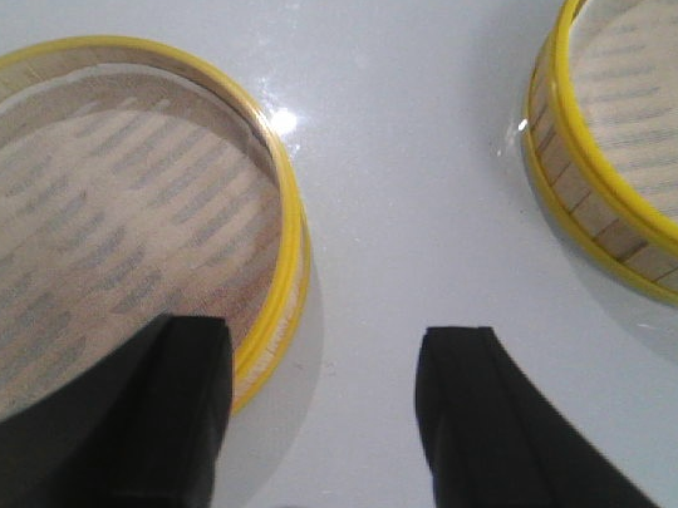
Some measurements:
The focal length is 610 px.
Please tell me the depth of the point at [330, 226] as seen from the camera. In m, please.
0.356 metres, roughly.

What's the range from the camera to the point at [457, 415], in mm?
Its depth is about 89 millimetres.

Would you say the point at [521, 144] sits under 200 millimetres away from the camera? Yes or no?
No

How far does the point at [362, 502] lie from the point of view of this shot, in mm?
The point at [362, 502] sits about 314 millimetres away.

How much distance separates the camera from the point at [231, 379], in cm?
The camera is 11.2 centimetres from the point at [231, 379].

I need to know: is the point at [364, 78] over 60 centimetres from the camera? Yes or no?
No

